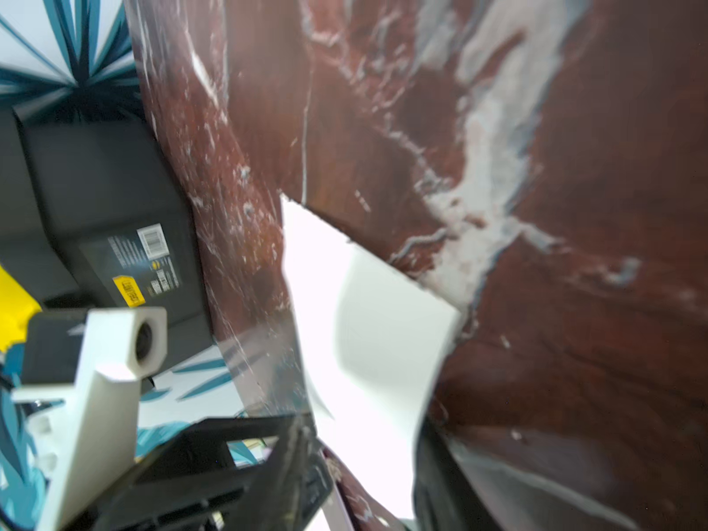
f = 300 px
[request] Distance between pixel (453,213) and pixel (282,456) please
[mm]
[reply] I'd say 69 millimetres.
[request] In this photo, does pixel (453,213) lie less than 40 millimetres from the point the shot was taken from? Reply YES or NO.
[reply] NO
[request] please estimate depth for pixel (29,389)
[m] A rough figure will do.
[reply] 0.13 metres or so.
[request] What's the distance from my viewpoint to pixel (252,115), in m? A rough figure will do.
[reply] That's 0.13 metres.
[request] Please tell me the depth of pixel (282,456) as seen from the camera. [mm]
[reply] Close to 76 millimetres.
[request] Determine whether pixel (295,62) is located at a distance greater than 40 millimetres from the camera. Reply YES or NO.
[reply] YES
